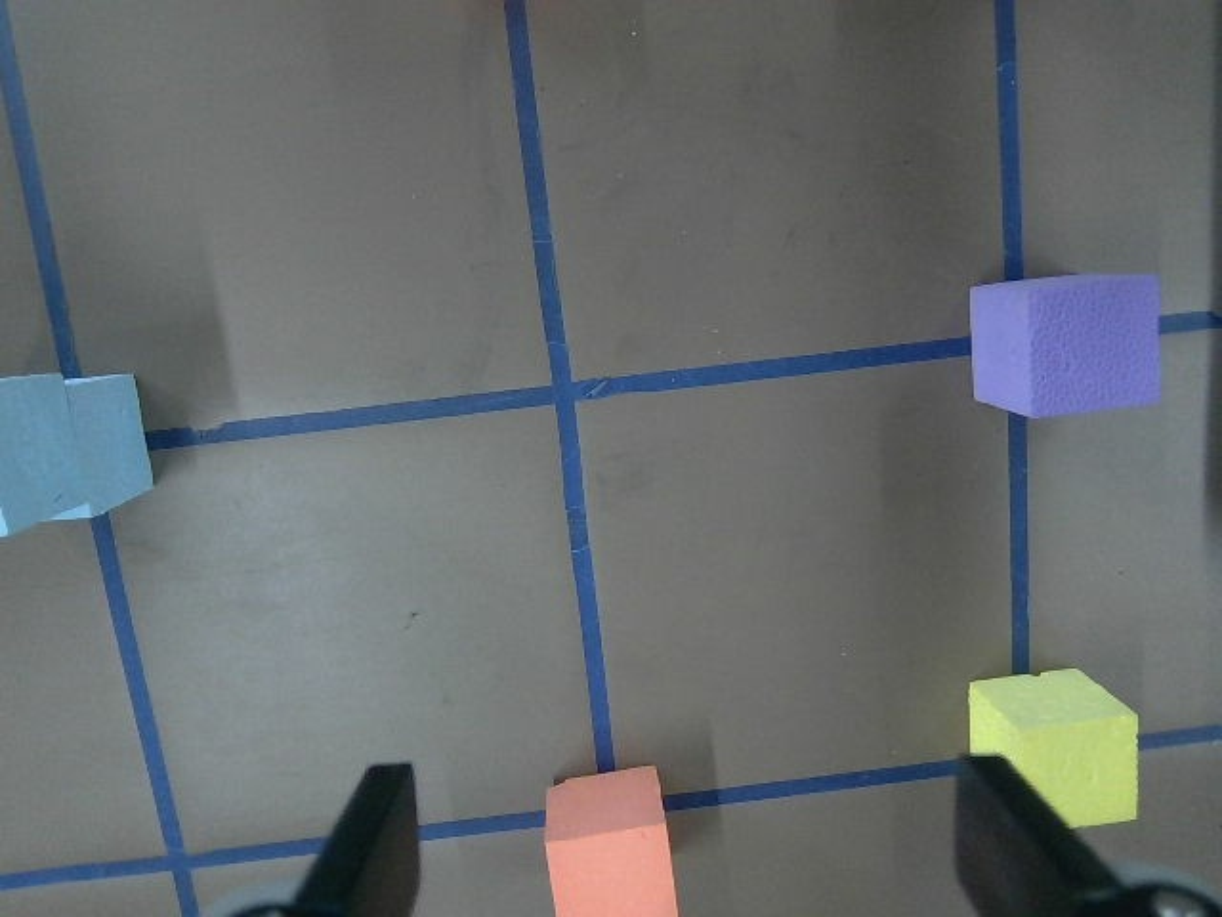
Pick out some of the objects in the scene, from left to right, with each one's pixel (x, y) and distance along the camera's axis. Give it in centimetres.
light blue foam block: [39, 451], 37.7 cm
light blue foam block: [104, 411], 41.9 cm
orange foam block: [608, 845], 44.1 cm
yellow foam cube: [1068, 736], 44.2 cm
purple foam cube: [1072, 344], 40.1 cm

